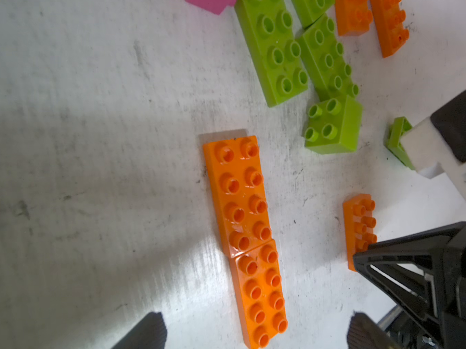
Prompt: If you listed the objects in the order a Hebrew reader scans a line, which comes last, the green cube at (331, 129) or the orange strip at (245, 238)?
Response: the orange strip

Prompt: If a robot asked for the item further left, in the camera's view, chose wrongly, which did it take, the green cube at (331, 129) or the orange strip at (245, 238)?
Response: the green cube

